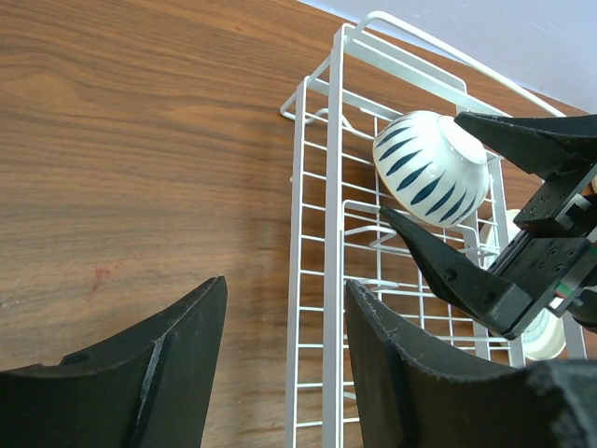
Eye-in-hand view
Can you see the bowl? yep
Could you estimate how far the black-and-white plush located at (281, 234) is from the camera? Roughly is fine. not in view
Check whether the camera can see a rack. yep
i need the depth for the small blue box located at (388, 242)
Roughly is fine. small blue box not visible
